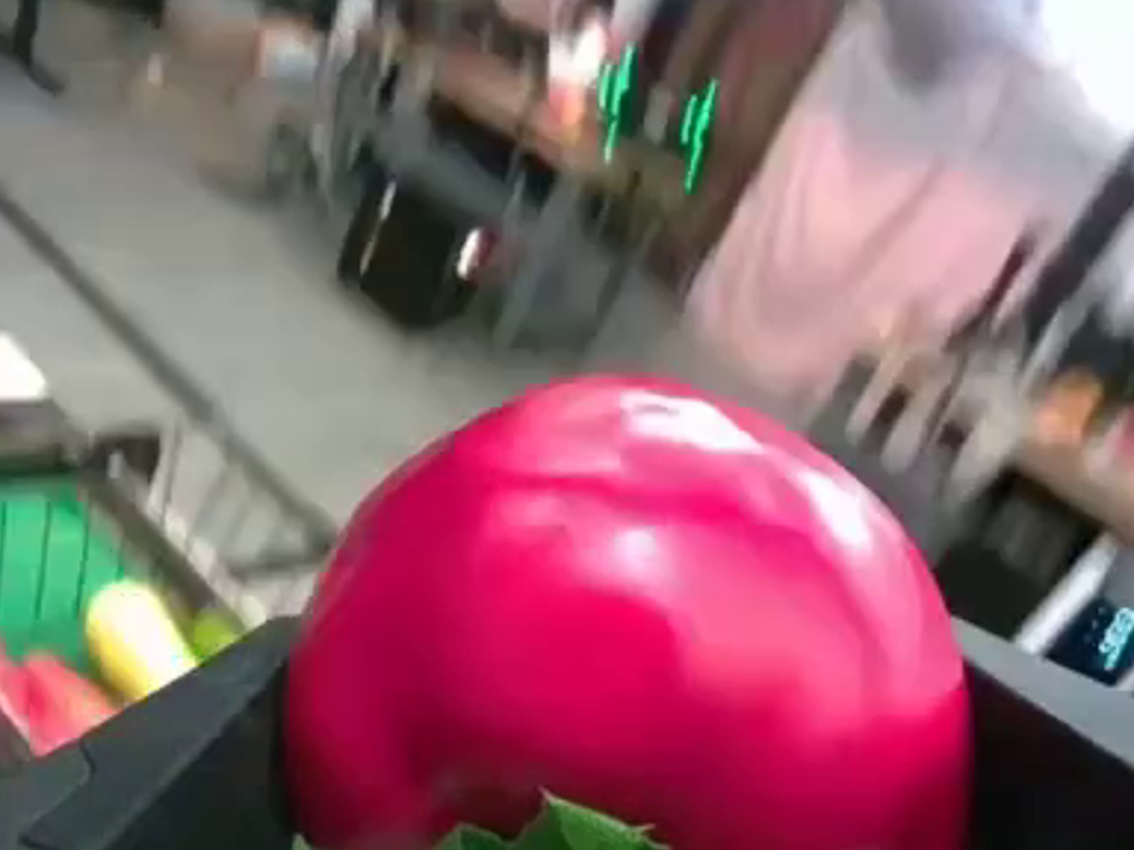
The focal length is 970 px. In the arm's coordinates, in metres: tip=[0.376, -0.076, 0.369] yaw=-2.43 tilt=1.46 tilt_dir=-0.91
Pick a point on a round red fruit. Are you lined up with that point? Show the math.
Round red fruit: pixel (621, 677)
Where the gripper would land if lowered vertically: (642, 675)
Offset right in the picture ~ -0.012 m
Offset up in the picture ~ -0.024 m
Picture right, in the arm's axes = (cos(yaw), sin(yaw)) = (cos(-2.43), sin(-2.43)) = (-0.757, -0.653)
Picture up, in the arm's axes = (-sin(yaw), cos(yaw)) = (0.653, -0.757)
Move = offset right * picture right + offset up * picture up = -0.012 * (-0.757, -0.653) + (-0.024) * (0.653, -0.757) = (-0.007, 0.026) m
Goal = tip + move = (0.376, -0.076) + (-0.007, 0.026) = (0.369, -0.050) m
Length of the move = sqrt((-0.007)**2 + 0.026**2) = 0.027 m
Lined up (within 0.02 m)? 0.027 >= 0.02, so no
